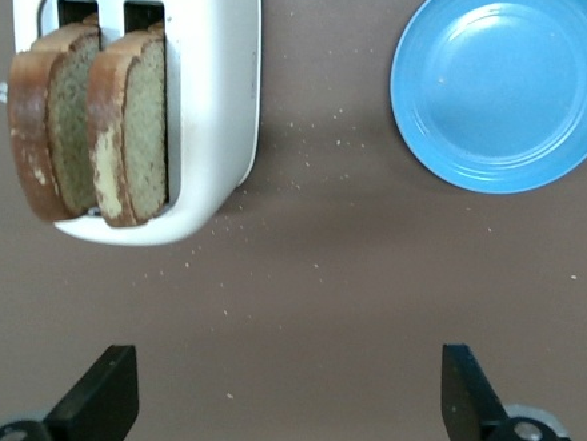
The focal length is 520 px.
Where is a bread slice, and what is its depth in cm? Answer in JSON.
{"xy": [47, 83], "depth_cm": 25.5}
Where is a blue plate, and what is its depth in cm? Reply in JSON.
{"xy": [507, 76], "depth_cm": 46.2}
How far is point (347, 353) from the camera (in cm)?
54.2
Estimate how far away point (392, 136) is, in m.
0.485
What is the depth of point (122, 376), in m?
0.140
